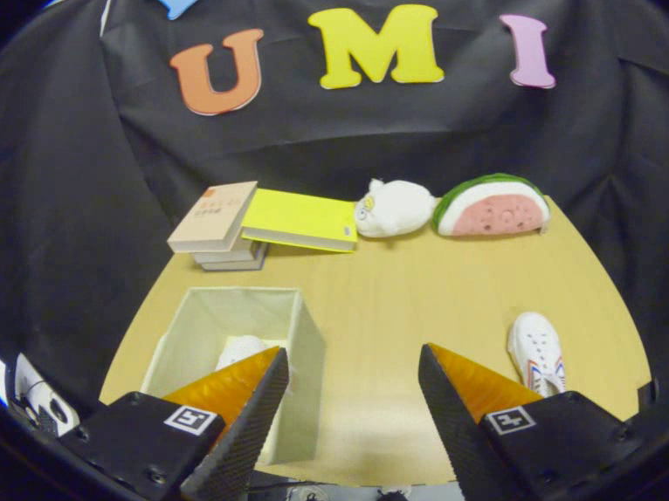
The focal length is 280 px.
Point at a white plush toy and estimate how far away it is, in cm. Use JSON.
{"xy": [395, 208], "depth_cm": 60.7}
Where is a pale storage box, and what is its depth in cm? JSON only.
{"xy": [300, 325], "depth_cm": 33.0}
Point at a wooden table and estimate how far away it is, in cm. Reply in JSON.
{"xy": [392, 299], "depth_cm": 51.3}
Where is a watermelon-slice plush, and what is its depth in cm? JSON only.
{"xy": [493, 207], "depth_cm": 57.9}
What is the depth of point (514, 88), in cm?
60.1
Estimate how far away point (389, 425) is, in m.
0.310
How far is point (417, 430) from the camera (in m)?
0.293
